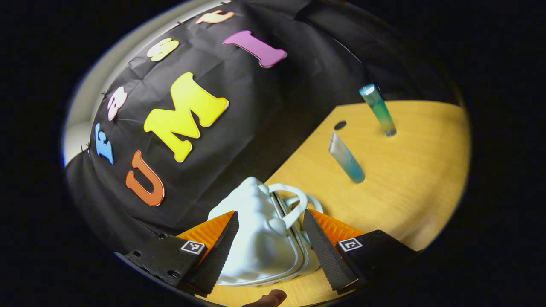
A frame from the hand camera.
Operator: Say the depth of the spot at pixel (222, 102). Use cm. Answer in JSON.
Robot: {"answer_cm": 45.6}
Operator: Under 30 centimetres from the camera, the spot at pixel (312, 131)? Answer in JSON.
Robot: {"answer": false}
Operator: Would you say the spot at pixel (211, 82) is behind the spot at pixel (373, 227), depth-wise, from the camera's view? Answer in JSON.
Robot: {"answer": true}
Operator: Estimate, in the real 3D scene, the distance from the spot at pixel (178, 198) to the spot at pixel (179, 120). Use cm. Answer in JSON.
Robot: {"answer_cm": 40.7}
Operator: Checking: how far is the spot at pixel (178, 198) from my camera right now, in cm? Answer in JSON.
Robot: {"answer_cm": 50.5}
